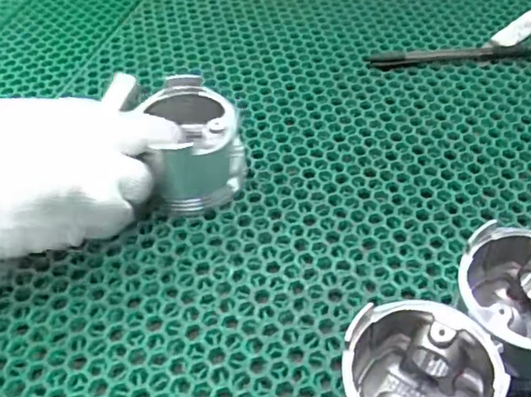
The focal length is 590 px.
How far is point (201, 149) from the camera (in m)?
0.362
